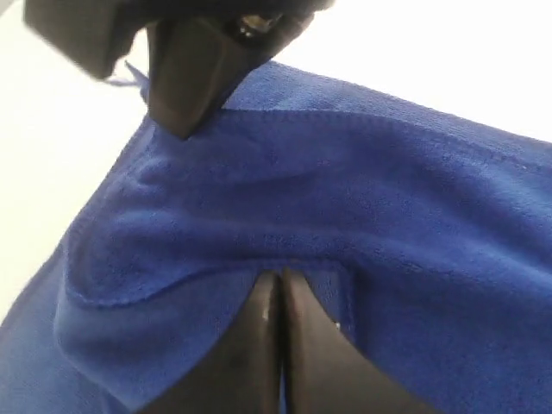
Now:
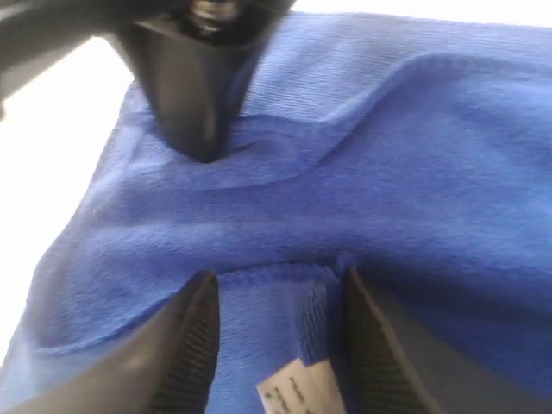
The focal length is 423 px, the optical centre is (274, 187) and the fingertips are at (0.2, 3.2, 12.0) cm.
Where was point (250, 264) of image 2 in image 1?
[261, 254]
